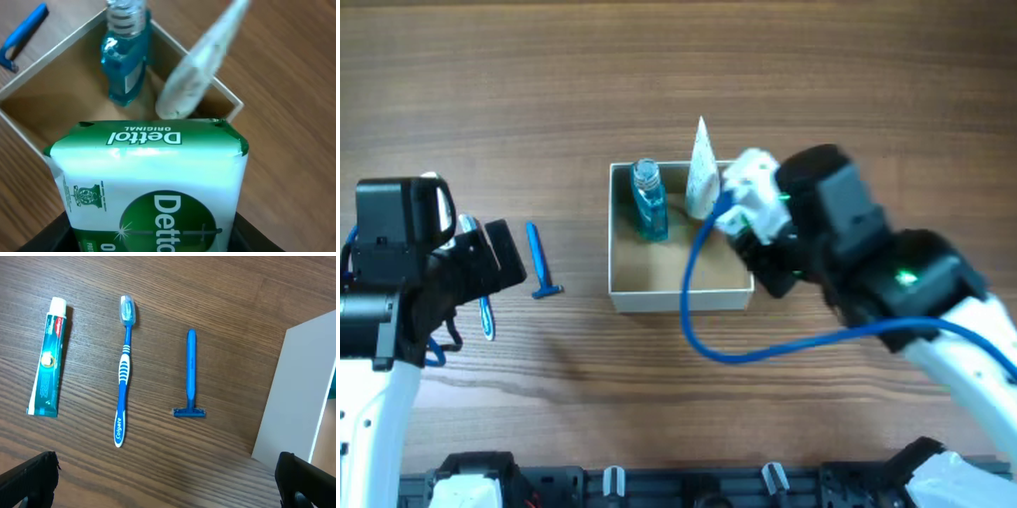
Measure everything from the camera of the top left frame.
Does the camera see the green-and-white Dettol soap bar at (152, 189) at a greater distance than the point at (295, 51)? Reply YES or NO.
NO
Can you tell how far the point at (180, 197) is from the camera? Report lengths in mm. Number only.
61
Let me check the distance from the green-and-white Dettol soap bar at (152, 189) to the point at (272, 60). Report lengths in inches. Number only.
15.7
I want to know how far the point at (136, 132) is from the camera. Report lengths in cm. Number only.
6.7
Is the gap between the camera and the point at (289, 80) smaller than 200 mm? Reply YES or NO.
NO
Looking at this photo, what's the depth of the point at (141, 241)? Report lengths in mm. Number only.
68
